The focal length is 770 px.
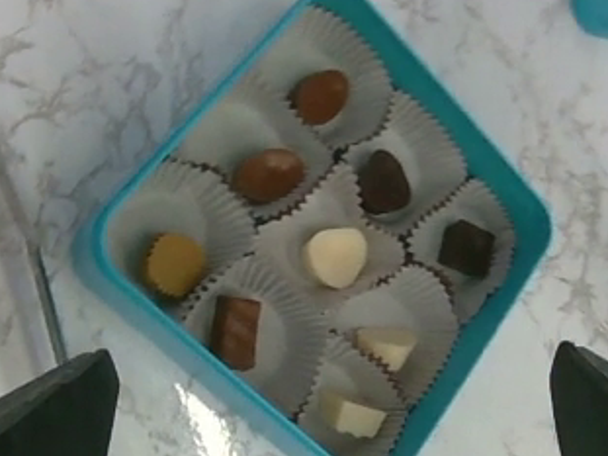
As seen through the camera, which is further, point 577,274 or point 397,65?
point 577,274

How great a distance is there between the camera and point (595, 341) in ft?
1.619

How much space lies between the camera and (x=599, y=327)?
496 millimetres

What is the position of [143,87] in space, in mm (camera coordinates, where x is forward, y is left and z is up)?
(384, 78, 69)

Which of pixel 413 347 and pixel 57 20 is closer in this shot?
pixel 57 20

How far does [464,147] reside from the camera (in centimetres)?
41.8

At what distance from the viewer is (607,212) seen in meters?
0.510

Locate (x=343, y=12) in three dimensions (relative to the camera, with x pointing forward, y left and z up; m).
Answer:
(0.391, -0.020, 0.107)

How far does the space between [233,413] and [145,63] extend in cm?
17.9

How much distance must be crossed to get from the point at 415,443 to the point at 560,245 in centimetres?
19.0

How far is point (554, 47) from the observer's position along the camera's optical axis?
506 millimetres

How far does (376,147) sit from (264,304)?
0.108 meters

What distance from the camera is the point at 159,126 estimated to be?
38.5cm

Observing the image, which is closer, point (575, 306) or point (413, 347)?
point (413, 347)

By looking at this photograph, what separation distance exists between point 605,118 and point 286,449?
12.46 inches

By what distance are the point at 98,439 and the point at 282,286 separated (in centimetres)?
23.8

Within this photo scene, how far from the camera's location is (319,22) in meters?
0.398

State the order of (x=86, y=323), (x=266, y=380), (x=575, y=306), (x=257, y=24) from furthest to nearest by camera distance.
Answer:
1. (x=575, y=306)
2. (x=257, y=24)
3. (x=266, y=380)
4. (x=86, y=323)

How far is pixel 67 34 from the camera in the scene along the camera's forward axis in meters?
0.371

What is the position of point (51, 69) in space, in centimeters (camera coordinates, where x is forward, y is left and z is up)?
(36.6, 11.7, 7.3)

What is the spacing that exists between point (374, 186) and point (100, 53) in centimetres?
15.2

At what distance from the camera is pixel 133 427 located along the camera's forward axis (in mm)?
362

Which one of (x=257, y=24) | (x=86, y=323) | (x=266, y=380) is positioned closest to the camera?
(x=86, y=323)
